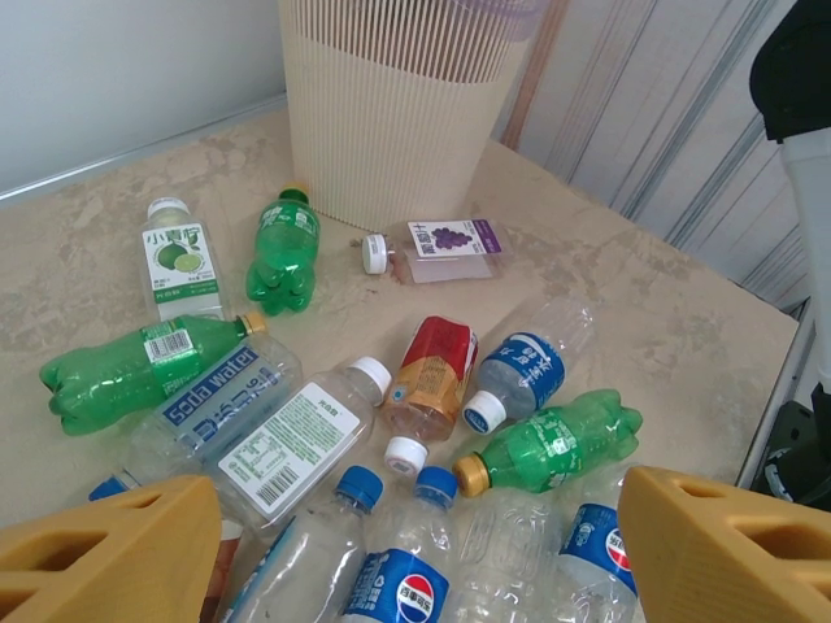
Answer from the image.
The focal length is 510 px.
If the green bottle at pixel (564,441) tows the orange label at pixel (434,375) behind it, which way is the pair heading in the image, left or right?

right

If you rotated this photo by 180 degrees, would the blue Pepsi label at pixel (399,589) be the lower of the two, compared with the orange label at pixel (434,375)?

no

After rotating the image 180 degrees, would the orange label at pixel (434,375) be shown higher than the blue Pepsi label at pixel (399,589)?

no

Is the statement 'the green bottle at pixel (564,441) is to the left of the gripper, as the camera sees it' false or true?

false

